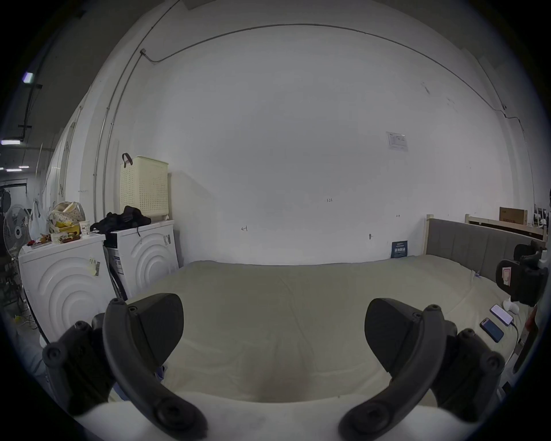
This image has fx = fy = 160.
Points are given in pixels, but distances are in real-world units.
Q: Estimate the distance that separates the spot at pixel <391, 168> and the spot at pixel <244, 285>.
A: roughly 135.6 centimeters
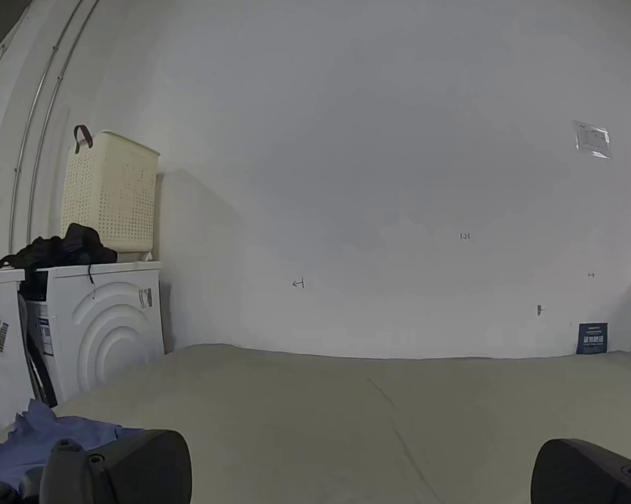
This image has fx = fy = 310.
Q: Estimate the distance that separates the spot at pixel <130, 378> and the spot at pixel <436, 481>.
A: roughly 85.2 centimeters
